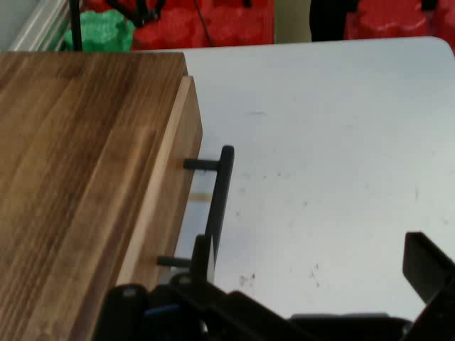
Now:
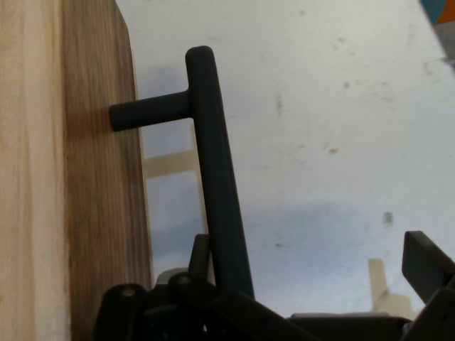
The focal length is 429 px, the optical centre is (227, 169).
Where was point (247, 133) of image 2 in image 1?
[397, 196]
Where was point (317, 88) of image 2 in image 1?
[440, 184]
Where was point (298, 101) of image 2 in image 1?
[428, 187]
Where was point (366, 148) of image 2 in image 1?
out of view
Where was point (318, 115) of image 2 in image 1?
[440, 197]
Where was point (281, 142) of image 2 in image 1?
[417, 205]
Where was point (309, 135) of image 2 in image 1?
[433, 205]
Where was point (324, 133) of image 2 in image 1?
[442, 206]
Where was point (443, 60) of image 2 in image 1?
out of view
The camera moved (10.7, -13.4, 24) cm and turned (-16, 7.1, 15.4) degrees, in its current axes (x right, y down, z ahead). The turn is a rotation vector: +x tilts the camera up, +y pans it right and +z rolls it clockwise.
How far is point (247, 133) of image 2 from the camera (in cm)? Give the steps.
Match in image 1: (397, 196)
Lens distortion: small
With the camera's turn undone = (397, 196) rotated by (16, -7.1, -15.4) degrees = (328, 38)
Shift in y = 38 − 133 = -95 px
Pixels from centre = 38 − 169 = -131 px
Depth = (focal length × move down − pixels from centre × move ahead) ÷ shift = (429 × (-13.4) − (-131) × 24) ÷ (-95) = (-5748.6 − (-3144)) ÷ (-95) = -2604.6 ÷ (-95) = 27.4 cm
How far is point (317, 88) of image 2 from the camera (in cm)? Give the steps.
Match in image 1: (440, 184)
Lens distortion: small
With the camera's turn undone = (440, 184) rotated by (16, -7.1, -15.4) degrees = (366, 15)
Shift in y = 15 − 88 = -73 px
Pixels from centre = 15 − 169 = -154 px
Depth = (focal length × move down − pixels from centre × move ahead) ÷ shift = (429 × (-13.4) − (-154) × 24) ÷ (-73) = (-5748.6 − (-3696)) ÷ (-73) = -2052.6 ÷ (-73) = 28.1 cm
